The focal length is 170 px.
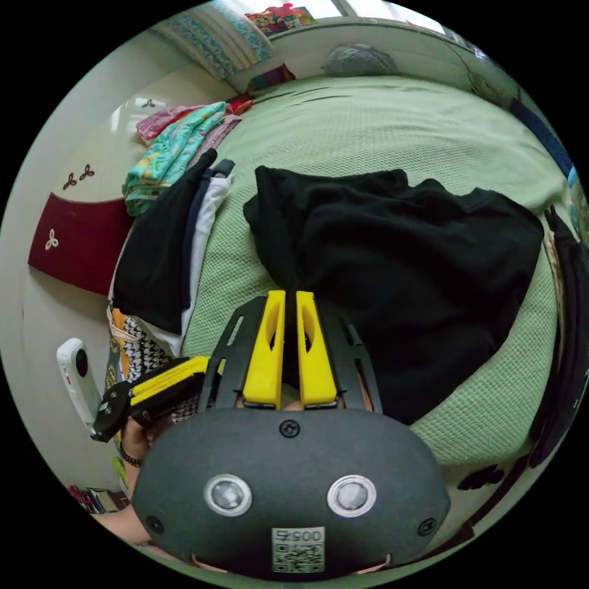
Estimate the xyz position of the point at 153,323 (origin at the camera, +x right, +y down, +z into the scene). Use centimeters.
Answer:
(-28.2, 4.9, 26.5)

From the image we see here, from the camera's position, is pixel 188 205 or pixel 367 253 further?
pixel 188 205

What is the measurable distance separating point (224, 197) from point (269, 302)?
0.276 metres

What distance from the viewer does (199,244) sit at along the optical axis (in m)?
0.262

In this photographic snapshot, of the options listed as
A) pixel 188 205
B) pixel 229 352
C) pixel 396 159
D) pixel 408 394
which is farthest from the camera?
pixel 188 205

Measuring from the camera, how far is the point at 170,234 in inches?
9.32

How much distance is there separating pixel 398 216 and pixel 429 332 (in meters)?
0.123

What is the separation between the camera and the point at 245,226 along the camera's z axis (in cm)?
24.8

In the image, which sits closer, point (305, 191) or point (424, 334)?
point (424, 334)

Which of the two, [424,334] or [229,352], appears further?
[424,334]

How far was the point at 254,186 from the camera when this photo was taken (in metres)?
0.260

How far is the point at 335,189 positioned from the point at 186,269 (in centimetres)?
26.5

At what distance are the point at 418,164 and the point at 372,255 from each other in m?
0.191

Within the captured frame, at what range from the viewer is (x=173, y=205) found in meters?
0.237

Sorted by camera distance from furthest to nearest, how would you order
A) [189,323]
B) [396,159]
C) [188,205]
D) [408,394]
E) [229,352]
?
[189,323] → [188,205] → [396,159] → [408,394] → [229,352]

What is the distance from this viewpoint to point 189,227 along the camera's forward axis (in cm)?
24.6

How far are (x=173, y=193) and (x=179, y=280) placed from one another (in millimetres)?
174

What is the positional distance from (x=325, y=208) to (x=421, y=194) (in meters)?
0.114

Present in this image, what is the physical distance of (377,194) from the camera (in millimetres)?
172

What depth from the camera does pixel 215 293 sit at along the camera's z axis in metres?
0.256

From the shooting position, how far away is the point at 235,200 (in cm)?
27.4

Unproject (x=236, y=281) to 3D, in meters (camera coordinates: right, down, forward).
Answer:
(-0.088, -0.024, 0.240)

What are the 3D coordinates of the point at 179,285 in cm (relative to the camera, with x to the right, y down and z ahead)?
(-20.3, -2.1, 25.7)
